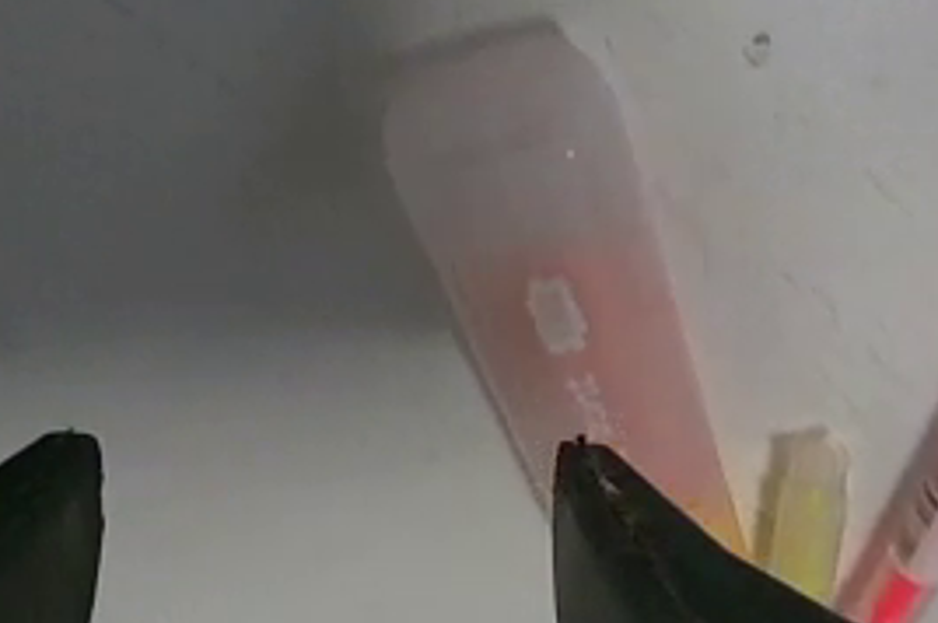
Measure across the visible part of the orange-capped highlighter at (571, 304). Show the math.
Actual size ≈ 2.6 cm
Endpoints: (464, 338), (668, 274)
Size in the image = sqrt((668 - 464)^2 + (338 - 274)^2) = 214 px
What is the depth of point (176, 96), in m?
0.139
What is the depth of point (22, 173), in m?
0.145
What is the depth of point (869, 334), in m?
0.176
